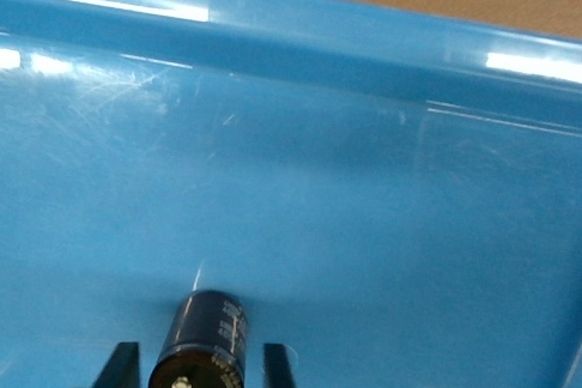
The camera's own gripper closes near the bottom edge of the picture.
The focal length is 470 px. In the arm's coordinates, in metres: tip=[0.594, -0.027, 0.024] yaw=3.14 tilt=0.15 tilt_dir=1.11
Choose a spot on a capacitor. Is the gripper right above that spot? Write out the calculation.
Capacitor: at (200, 364)
Spot straight below the gripper: (199, 386)
Offset right in the image ≈ 0.004 m
Offset up in the image ≈ 0.022 m
Image right, in the arm's axes = (cos(yaw), sin(yaw)) = (cos(3.14), sin(3.14)) = (-1.000, 0.002)
Image up, in the arm's axes = (-sin(yaw), cos(yaw)) = (-0.002, -1.000)
Move = offset right × image right + offset up × image up = 0.004 × (-1.000, 0.002) + 0.022 × (-0.002, -1.000) = (-0.004, -0.022) m
New position = tip + move = (0.594, -0.027) + (-0.004, -0.022) = (0.590, -0.049) m
Distance to move = √((-0.004)² + (-0.022)²) = 0.022 m
Lined up (within 0.02 m)? 0.022 ≥ 0.02, so no
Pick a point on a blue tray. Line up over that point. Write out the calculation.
Blue tray: at (346, 50)
Spot straight below the gripper: (199, 386)
Offset right in the image ≈ 0.048 m
Offset up in the image ≈ 0.111 m
Image right, in the arm's axes = (cos(yaw), sin(yaw)) = (cos(3.14), sin(3.14)) = (-1.000, 0.002)
Image up, in the arm's axes = (-sin(yaw), cos(yaw)) = (-0.002, -1.000)
Move = offset right × image right + offset up × image up = 0.048 × (-1.000, 0.002) + 0.111 × (-0.002, -1.000) = (-0.048, -0.111) m
New position = tip + move = (0.594, -0.027) + (-0.048, -0.111) = (0.546, -0.138) m
Distance to move = √((-0.048)² + (-0.111)²) = 0.121 m
Lined up before the move (within 0.02 m)? 0.121 ≥ 0.02, so no
